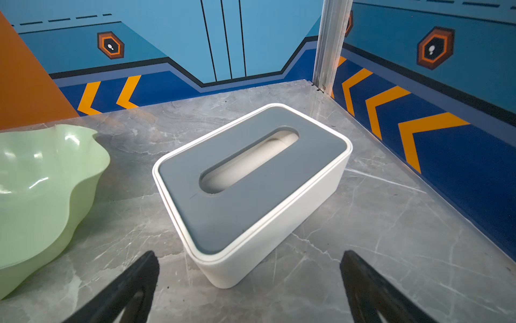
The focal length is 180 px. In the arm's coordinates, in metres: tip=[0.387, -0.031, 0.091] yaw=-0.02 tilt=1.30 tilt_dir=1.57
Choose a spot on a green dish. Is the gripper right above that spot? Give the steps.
Green dish: pixel (54, 162)
Where the gripper would land: (257, 299)
Gap right in the image ≈ -0.268 m
Gap up in the image ≈ 0.143 m
Image right, in the arm's axes = (cos(yaw), sin(yaw)) = (cos(-0.02), sin(-0.02)) = (1.000, -0.020)
Image up, in the arm's axes = (-sin(yaw), cos(yaw)) = (0.020, 1.000)
Move = gap right · image right + gap up · image up = -0.268 · (1.000, -0.020) + 0.143 · (0.020, 1.000) = (-0.265, 0.148) m
Target = tip + move = (0.387, -0.031) + (-0.265, 0.148) = (0.122, 0.117) m
Distance to move = √((-0.265)² + 0.148²) = 0.304 m
Lined up (within 0.02 m)? 0.304 ≥ 0.02, so no
